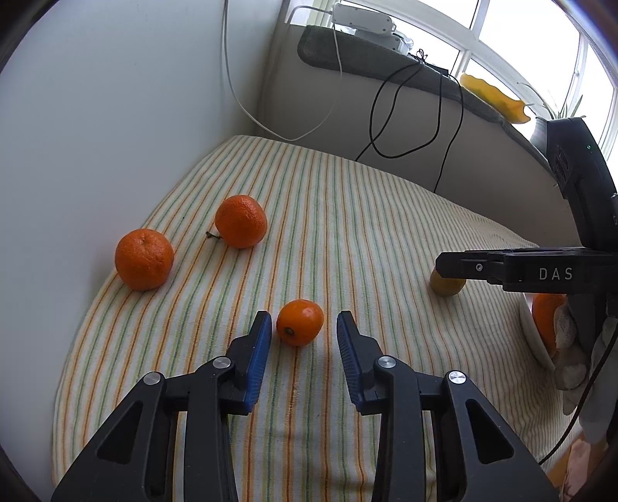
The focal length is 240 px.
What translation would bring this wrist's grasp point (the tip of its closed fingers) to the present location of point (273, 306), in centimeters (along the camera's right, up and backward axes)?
(-1.9, 0.5, -0.9)

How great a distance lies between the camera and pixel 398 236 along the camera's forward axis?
0.219 m

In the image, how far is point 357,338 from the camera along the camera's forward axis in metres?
0.091

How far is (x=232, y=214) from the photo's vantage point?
14.5 cm

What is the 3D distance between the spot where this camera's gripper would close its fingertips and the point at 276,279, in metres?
0.035

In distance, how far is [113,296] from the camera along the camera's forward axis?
11.2 cm

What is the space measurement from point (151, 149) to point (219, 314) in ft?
0.435

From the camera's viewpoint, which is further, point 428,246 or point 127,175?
point 428,246

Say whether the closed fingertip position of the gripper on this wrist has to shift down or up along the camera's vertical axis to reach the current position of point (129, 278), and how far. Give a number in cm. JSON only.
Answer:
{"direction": "up", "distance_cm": 2.2}

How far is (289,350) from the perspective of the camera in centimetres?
12.2

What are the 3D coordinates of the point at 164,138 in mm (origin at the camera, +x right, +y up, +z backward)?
(-113, 95, -149)

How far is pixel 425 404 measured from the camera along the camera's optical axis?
5.9cm

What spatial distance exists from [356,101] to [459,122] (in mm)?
210

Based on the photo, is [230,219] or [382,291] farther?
[382,291]

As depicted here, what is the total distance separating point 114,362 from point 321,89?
453mm

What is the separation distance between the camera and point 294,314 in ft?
0.383

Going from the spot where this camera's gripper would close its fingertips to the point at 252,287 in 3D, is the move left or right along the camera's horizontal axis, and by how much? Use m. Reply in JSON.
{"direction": "left", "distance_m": 0.032}

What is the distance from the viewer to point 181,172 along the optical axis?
7.85 inches

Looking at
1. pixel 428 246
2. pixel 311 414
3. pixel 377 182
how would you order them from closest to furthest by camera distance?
pixel 311 414 → pixel 428 246 → pixel 377 182

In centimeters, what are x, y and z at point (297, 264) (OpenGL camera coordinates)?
(-0.5, -0.6, -16.8)

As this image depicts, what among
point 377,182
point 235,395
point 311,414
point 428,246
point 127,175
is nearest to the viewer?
point 235,395

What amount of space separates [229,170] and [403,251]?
0.188 m

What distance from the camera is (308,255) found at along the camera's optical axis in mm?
175

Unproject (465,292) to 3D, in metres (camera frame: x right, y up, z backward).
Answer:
(0.154, -0.035, -0.189)

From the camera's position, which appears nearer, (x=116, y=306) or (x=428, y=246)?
(x=116, y=306)

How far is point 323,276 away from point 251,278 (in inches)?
1.96

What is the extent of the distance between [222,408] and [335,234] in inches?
6.32
